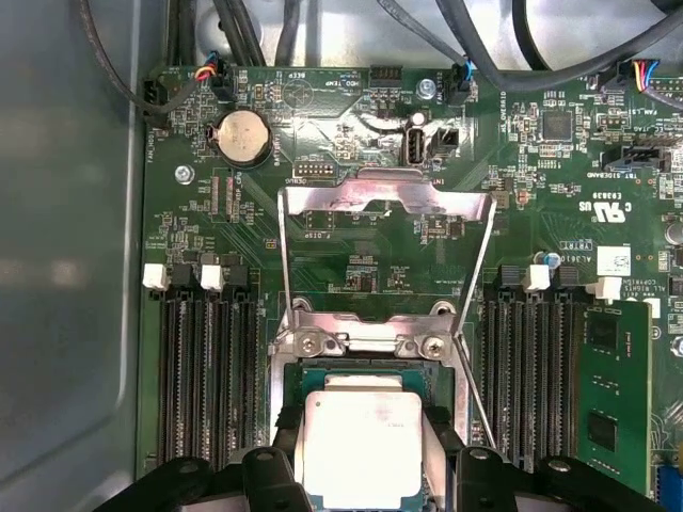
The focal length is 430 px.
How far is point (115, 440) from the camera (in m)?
0.153
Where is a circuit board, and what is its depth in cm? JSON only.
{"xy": [380, 261], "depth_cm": 16.5}
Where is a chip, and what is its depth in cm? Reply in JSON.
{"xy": [556, 120], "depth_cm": 16.5}
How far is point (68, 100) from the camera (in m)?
0.125
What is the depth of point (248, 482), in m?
0.095
